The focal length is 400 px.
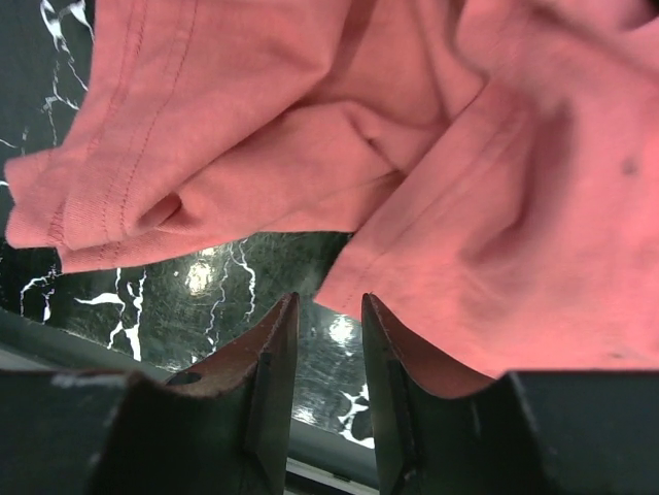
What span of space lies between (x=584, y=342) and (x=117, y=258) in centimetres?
20.1

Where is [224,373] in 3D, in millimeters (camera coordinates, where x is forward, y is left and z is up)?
(79, 21, -24)

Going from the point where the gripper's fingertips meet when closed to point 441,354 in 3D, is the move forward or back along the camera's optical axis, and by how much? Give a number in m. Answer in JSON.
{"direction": "back", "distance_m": 0.057}

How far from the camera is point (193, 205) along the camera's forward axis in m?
0.153

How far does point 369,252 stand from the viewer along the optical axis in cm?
17.0

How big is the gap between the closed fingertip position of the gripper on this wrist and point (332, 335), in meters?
0.045

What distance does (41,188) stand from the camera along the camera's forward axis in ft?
0.486

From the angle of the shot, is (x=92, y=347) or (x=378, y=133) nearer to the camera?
(x=378, y=133)

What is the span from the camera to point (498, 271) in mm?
163

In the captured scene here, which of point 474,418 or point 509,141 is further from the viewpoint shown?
point 509,141

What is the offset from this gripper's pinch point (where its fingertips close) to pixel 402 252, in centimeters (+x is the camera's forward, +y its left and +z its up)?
(1.9, -3.0, 1.9)

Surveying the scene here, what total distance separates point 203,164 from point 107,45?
0.065 meters

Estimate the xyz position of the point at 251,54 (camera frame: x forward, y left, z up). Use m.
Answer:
(0.143, 0.029, 0.071)

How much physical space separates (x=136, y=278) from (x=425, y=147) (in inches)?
5.58

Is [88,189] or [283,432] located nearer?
[283,432]

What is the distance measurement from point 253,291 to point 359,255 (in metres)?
0.053

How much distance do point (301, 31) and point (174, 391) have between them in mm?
131

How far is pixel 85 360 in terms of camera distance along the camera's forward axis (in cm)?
20.3

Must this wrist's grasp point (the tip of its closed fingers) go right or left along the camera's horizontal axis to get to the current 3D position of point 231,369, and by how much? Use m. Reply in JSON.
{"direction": "left", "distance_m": 0.019}

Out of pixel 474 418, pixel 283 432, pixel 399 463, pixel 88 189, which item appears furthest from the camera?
pixel 88 189

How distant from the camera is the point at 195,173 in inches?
5.81

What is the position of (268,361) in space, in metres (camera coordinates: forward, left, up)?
(0.087, 0.014, -0.024)

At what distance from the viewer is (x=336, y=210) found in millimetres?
162

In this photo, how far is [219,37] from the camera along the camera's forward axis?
14.6 centimetres

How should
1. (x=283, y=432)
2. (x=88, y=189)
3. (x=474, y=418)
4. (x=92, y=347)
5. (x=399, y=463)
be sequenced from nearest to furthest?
1. (x=474, y=418)
2. (x=399, y=463)
3. (x=283, y=432)
4. (x=88, y=189)
5. (x=92, y=347)

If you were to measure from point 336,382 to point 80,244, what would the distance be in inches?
4.91

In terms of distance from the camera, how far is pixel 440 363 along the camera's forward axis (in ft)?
0.279
